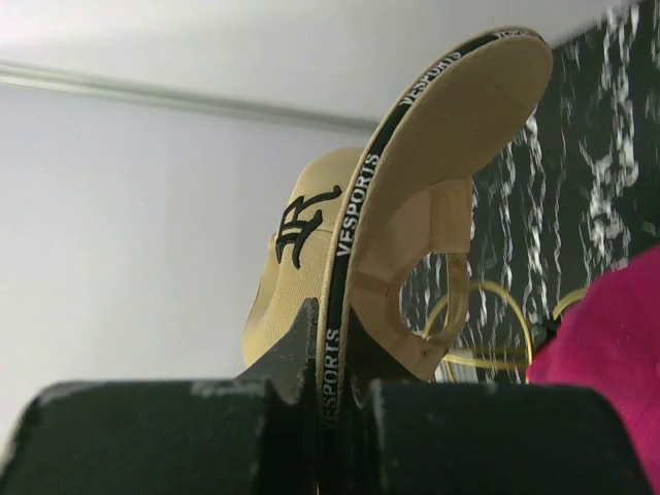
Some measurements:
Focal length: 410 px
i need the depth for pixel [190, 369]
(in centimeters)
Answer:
84 centimeters
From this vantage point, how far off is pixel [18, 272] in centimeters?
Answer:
74 centimeters
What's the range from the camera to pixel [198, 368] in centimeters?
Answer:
85 centimeters
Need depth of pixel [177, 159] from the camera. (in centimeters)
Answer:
82 centimeters
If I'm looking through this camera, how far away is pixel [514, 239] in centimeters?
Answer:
64 centimeters
